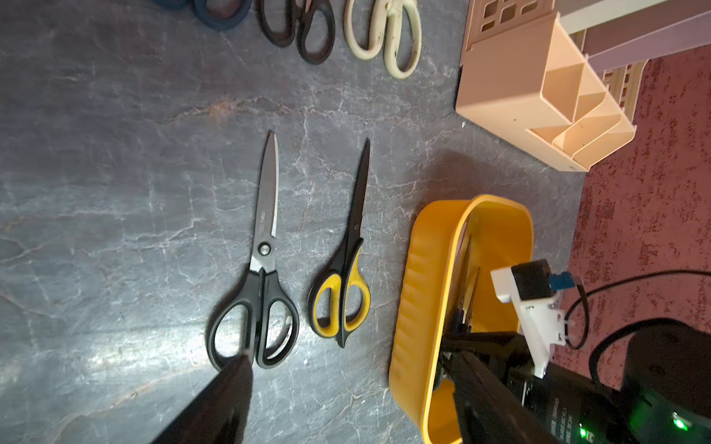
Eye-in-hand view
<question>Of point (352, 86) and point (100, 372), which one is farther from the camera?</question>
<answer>point (352, 86)</answer>
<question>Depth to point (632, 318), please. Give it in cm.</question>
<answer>56.6</answer>
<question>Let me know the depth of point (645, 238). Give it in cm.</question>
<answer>55.9</answer>
